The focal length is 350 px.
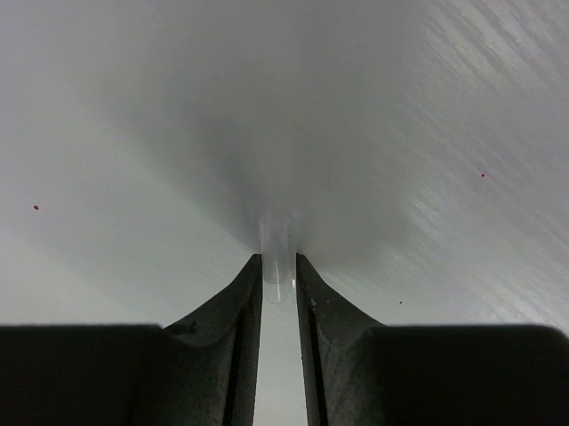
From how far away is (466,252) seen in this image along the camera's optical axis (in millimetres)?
130

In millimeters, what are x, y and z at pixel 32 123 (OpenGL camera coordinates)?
(-109, 39, -150)

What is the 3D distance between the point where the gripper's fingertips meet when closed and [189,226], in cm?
4.3

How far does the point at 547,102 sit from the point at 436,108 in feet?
0.099

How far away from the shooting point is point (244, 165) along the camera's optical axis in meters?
0.135

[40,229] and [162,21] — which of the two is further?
[40,229]

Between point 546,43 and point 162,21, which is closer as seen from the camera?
point 546,43

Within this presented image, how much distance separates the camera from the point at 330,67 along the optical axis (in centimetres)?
11.0

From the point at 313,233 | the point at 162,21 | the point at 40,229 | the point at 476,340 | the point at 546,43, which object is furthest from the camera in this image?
the point at 40,229

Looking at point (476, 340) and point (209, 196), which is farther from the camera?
point (209, 196)

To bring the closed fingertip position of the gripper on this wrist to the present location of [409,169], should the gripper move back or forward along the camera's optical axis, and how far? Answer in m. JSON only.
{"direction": "back", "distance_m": 0.029}

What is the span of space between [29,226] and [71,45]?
10.5 centimetres

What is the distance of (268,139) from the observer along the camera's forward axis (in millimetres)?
127

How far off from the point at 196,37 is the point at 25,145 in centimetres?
10.1

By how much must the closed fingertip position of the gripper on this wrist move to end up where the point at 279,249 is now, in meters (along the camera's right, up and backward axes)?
(0.001, 0.005, 0.000)

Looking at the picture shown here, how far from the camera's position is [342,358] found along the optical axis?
0.045m

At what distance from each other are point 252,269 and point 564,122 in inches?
4.25

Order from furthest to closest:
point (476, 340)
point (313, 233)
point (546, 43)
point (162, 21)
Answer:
point (313, 233), point (162, 21), point (546, 43), point (476, 340)

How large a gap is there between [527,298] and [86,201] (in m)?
0.194

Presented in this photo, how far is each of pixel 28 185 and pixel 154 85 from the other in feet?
0.305

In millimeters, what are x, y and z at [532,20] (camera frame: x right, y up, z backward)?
(67, 52, -93)

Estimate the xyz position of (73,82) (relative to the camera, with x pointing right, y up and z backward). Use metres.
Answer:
(-0.082, 0.052, -0.135)

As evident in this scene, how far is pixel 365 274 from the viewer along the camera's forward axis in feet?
0.478

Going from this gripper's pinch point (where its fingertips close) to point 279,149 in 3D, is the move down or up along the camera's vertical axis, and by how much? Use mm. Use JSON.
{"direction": "up", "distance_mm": 44}

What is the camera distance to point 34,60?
0.135 m

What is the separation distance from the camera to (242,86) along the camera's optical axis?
0.395ft

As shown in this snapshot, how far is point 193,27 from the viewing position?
11.5 centimetres
